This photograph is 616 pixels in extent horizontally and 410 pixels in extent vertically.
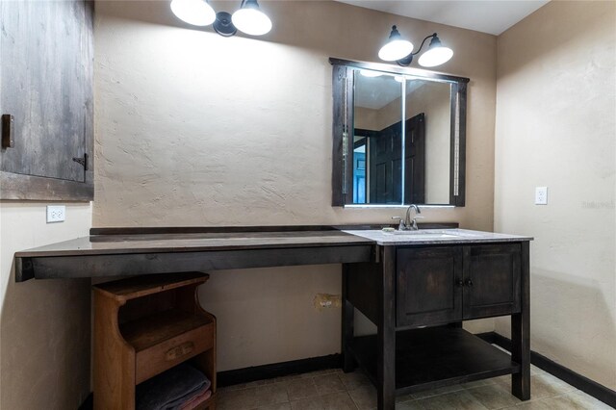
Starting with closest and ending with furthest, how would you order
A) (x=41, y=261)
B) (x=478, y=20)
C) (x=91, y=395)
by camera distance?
(x=41, y=261)
(x=91, y=395)
(x=478, y=20)

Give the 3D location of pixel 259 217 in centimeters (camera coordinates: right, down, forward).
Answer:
(-31, 8, 173)

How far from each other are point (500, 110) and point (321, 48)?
4.92ft

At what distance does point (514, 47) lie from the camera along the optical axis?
207 centimetres

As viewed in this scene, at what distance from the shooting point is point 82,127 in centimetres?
138

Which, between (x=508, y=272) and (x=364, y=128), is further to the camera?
(x=364, y=128)

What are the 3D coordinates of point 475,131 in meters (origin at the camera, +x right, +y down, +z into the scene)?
(1.33, -0.58, 2.16)

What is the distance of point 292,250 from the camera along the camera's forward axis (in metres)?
1.28

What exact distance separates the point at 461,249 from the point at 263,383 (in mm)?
1414

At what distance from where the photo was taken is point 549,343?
182 centimetres

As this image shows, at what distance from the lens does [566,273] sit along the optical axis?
174cm

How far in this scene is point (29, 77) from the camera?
3.28 feet

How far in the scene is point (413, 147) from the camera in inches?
80.2

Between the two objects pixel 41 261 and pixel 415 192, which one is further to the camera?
pixel 415 192

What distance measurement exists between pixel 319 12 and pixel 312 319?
6.76 ft

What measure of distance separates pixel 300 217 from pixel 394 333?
0.86 m

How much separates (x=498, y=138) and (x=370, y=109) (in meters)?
1.11

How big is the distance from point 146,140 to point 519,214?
256 centimetres

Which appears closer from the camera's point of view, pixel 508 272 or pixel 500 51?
pixel 508 272

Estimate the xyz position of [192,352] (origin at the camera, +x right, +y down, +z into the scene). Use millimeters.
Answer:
(-560, 714, 1316)

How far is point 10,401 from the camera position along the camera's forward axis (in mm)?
945

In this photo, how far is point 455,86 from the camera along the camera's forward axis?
2.11 meters

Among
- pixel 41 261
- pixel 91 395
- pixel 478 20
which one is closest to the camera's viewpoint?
pixel 41 261
